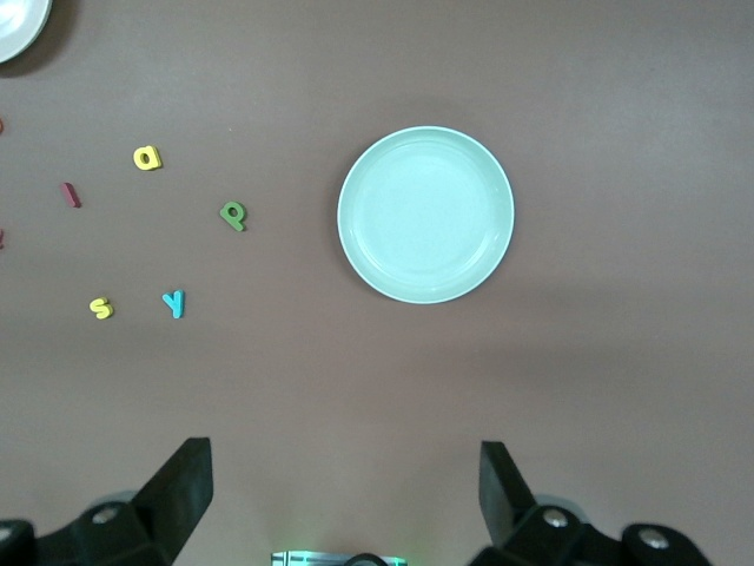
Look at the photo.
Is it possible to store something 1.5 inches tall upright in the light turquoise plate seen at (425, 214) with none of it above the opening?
no
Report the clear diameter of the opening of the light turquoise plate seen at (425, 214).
7.4 inches
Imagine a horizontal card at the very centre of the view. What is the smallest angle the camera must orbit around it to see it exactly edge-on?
76 deg
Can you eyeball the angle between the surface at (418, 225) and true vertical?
89 deg
